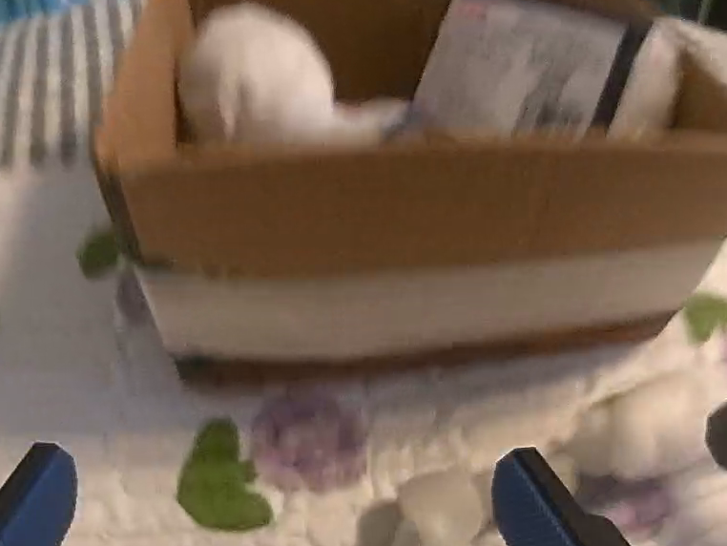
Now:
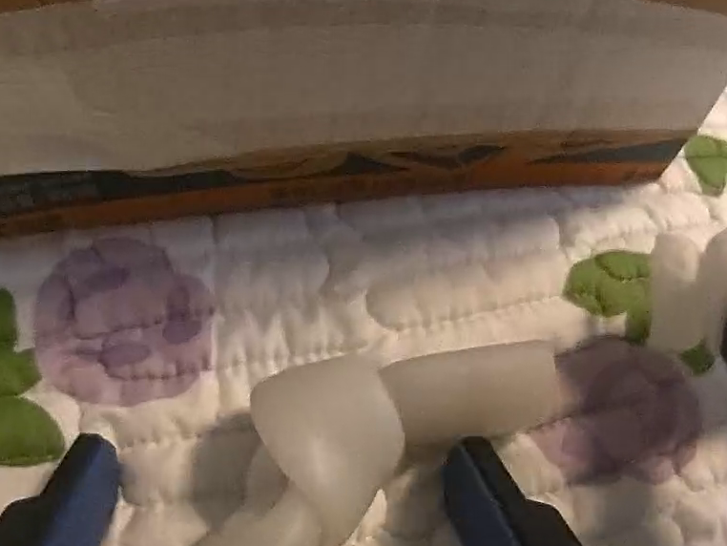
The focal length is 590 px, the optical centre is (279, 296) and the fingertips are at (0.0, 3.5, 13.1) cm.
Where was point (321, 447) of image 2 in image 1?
[440, 519]
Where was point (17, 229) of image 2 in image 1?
[232, 379]
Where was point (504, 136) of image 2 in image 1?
[551, 328]
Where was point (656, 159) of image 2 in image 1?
[653, 327]
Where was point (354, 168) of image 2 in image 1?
[455, 348]
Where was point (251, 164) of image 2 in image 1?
[398, 351]
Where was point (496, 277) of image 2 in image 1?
[542, 415]
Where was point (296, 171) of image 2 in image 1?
[420, 352]
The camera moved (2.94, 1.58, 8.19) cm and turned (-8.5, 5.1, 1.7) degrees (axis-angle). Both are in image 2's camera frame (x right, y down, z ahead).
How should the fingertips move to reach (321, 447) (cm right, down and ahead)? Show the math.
Match in image 1: (440, 519)
Lens distortion: too large to triangulate
Depth by eye ≈ 9.7 cm
Right of the camera = (x - centre x) · depth / focal length = (321 - 279) · 9.7 / 590 = 0.7 cm
Down from the camera = (y - centre y) · depth / focal length = (447 - 296) · 9.7 / 590 = 2.5 cm
From the fingertips = (right, down, depth) - fingertips = (0.7, 2.5, 9.7) - (0.0, 3.5, 13.1) = (0.7, -1.0, -3.4) cm
Between the fingers? no
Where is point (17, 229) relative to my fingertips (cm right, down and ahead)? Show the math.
Match in image 1: (232, 379)
Lens distortion: too large to triangulate
Depth by eye ≈ 13.4 cm
Right of the camera ≈ -6.4 cm
Down from the camera ≈ -1.6 cm
From the fingertips = (right, down, depth) - fingertips = (-6.4, -1.6, 13.4) - (0.0, 3.5, 13.1) = (-6.4, -5.1, 0.3) cm
Between the fingers? no
